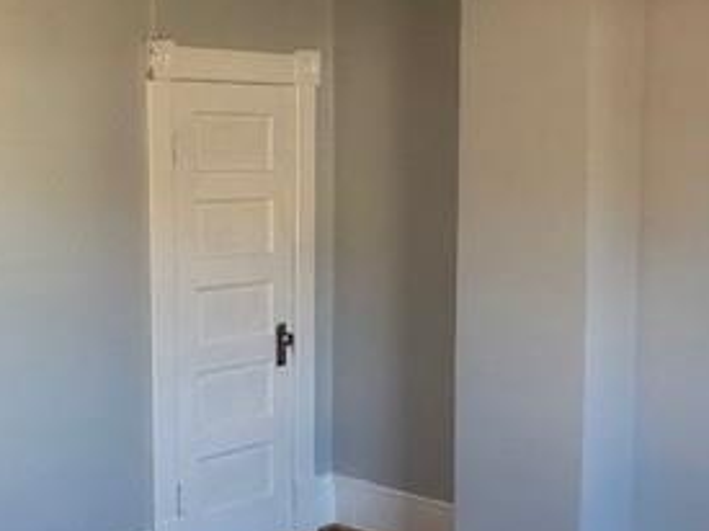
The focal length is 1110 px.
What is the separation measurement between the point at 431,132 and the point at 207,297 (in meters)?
1.09

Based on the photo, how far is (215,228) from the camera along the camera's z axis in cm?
426

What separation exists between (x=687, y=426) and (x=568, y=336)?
0.53 m

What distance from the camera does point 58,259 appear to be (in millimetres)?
3709

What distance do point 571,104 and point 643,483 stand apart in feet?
4.38

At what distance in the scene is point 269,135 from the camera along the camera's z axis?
445 centimetres

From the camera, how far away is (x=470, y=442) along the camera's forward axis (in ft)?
13.0

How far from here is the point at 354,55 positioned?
181 inches

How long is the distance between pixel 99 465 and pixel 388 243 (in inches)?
58.5

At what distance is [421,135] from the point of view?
4.42 m

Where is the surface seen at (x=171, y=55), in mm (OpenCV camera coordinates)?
(-667, -763, 3979)

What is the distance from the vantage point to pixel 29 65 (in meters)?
3.57

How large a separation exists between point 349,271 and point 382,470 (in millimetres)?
846

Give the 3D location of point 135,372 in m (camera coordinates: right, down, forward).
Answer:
(-0.81, 0.39, 4.00)

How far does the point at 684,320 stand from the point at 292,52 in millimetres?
1834

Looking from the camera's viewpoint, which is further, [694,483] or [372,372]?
[372,372]

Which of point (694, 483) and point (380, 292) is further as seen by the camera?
point (380, 292)

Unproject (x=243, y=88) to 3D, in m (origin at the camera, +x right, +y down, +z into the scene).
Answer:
(-0.44, -0.69, 4.32)

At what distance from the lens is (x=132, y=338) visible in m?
3.98

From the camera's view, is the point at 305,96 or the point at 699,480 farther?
the point at 305,96

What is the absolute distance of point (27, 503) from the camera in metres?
3.68
